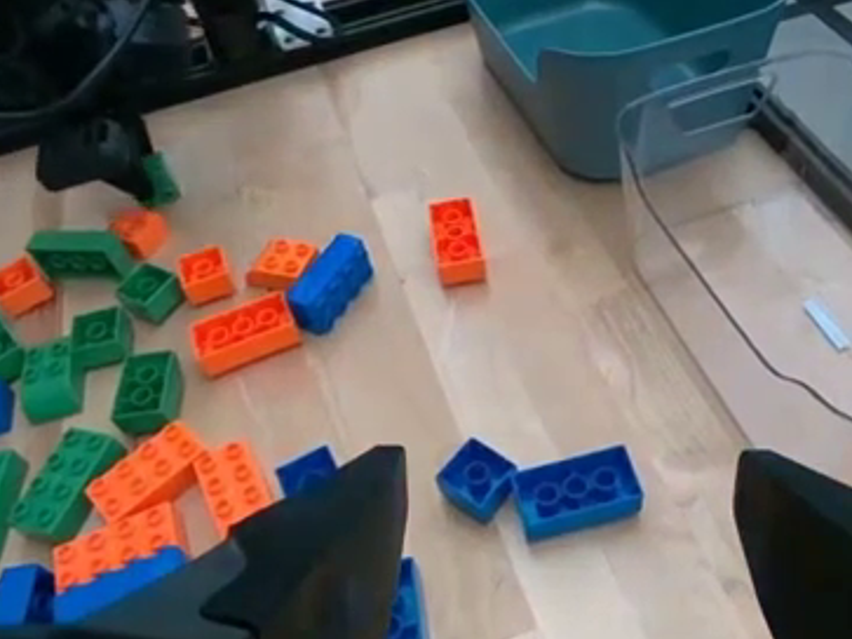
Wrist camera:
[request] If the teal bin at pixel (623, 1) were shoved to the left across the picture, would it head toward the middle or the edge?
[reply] the middle
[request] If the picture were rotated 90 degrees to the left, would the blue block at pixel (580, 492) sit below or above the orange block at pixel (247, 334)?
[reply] above
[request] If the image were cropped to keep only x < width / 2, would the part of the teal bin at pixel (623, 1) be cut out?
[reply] yes
